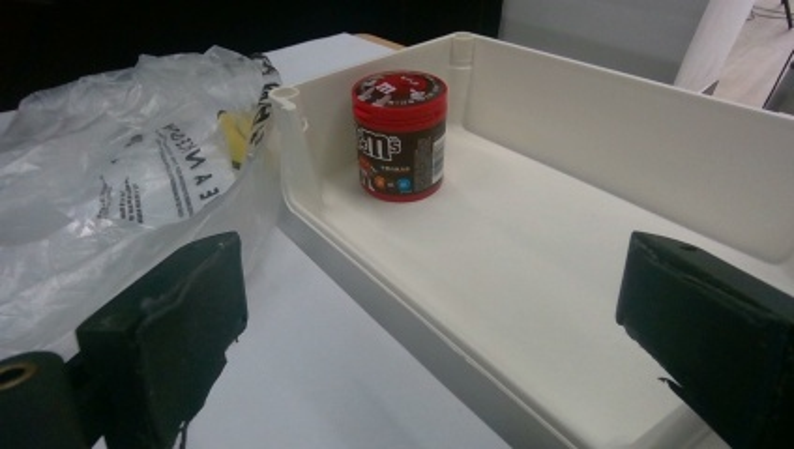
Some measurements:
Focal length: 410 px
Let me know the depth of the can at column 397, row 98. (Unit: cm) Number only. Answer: 25.6
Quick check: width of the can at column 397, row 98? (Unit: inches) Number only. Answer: 2.3
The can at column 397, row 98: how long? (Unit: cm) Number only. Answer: 8.9
